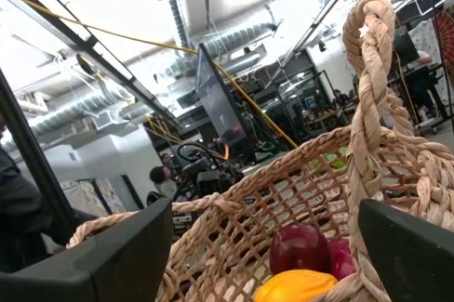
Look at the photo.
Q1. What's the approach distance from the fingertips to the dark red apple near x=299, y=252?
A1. 19.2 cm forward.

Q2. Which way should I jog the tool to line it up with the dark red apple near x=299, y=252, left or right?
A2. Right!

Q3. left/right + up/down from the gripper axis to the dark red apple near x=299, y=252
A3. 5.4 cm right, 16.9 cm down.

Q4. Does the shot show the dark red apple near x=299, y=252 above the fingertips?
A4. No.

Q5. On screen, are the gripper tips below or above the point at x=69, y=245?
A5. Above.

